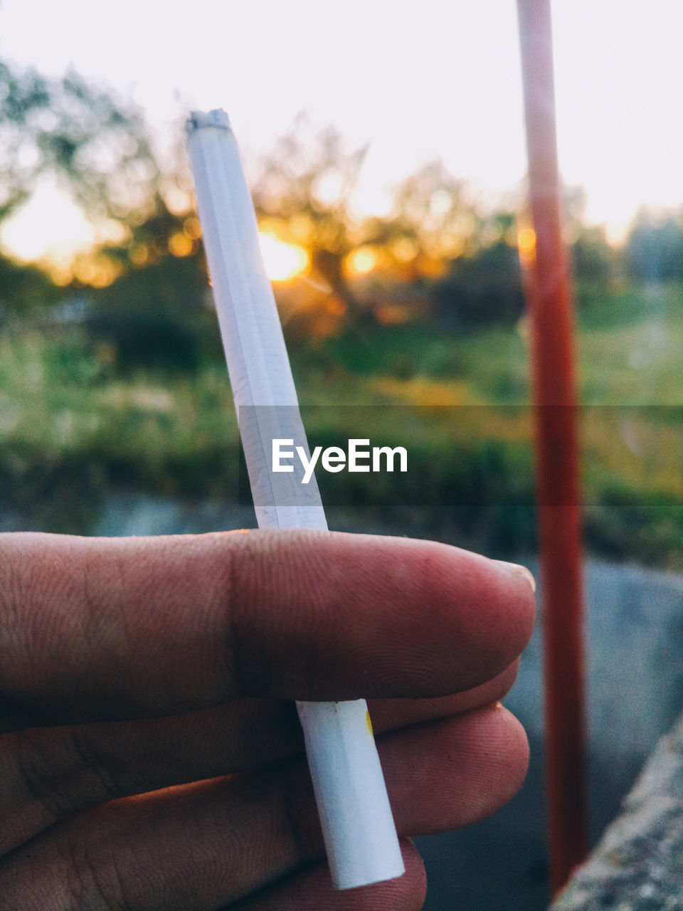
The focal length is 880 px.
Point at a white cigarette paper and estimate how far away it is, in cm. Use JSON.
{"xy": [275, 383], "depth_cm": 8.9}
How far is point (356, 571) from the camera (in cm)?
8.7
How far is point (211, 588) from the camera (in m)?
0.087
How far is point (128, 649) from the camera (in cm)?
8.7
